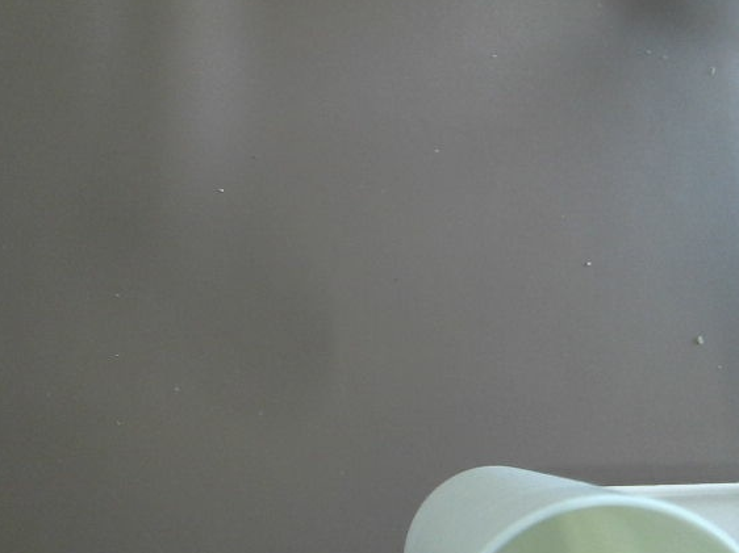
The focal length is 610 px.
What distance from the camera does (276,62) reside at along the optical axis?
326 mm

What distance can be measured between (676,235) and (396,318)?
0.176 meters

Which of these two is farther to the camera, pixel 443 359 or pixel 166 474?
pixel 443 359

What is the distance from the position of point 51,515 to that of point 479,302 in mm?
228

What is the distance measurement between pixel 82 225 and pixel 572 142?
267mm

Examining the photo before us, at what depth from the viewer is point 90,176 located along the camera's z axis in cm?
29.9

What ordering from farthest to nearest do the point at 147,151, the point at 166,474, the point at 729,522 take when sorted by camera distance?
the point at 729,522 > the point at 147,151 > the point at 166,474

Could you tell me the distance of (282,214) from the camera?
1.029 ft

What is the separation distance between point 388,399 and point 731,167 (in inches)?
10.06

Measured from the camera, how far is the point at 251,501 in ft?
0.948

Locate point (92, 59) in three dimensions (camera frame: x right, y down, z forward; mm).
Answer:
(-139, -109, 308)

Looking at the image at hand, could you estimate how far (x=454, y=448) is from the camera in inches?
12.28

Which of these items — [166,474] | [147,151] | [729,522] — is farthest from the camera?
[729,522]

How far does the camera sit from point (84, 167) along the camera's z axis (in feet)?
0.980

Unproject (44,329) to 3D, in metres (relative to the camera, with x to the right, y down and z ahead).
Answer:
(-0.151, 0.024, 0.284)

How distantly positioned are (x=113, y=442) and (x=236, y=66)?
0.197 metres

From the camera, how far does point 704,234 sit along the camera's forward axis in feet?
1.183

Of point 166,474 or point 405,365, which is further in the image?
point 405,365

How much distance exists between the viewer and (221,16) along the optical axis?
32.4 cm

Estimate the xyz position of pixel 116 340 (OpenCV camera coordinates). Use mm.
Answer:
(-119, 30, 289)

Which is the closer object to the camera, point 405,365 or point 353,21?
point 405,365

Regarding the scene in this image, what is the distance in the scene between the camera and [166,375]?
0.954 feet

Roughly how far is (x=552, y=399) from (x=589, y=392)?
0.073 ft
